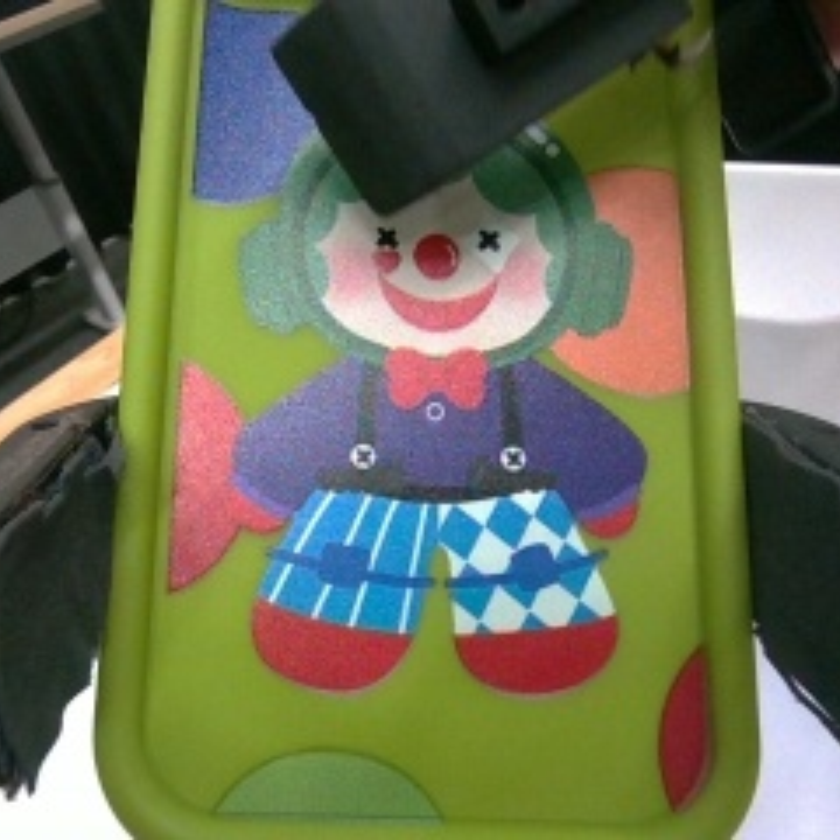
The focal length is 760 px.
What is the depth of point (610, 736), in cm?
7.8
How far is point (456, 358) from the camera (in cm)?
8.6
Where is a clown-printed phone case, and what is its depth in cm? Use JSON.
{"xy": [428, 645], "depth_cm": 8.0}
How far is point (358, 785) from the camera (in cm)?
7.8
